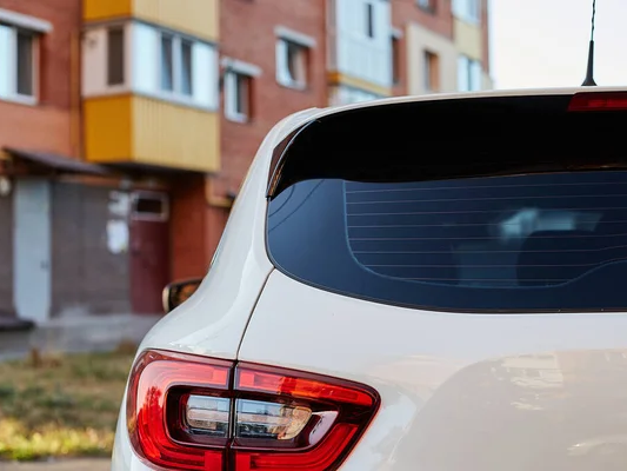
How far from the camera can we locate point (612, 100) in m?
1.88

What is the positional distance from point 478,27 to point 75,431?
1163 inches

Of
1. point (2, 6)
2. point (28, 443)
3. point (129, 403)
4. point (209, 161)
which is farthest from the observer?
point (209, 161)

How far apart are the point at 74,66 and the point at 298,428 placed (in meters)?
17.4

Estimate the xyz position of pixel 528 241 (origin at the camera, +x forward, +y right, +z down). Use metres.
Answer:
(1.78, 0.41, 0.01)

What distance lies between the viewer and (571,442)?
143cm

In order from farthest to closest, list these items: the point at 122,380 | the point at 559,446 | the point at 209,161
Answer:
the point at 209,161 > the point at 122,380 > the point at 559,446

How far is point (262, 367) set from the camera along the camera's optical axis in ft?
5.20

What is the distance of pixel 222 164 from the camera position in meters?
21.0

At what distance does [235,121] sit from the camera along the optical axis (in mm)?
21575

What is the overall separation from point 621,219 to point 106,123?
16671 millimetres

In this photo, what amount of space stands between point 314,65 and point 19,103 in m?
9.26

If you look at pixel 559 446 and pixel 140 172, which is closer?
pixel 559 446

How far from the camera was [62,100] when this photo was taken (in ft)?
57.9

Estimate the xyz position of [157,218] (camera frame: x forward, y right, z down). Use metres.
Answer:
(20.27, -3.39, -0.37)

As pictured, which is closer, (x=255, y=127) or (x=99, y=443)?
(x=99, y=443)

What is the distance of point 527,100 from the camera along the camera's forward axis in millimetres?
1951

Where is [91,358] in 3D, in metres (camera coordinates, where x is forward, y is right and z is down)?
(12.50, -2.96, 1.64)

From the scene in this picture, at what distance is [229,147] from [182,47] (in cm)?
294

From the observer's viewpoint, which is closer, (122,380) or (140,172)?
(122,380)

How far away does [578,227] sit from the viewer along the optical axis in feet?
6.64

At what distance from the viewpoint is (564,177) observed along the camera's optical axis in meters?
1.85

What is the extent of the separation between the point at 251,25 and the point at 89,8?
4838 mm
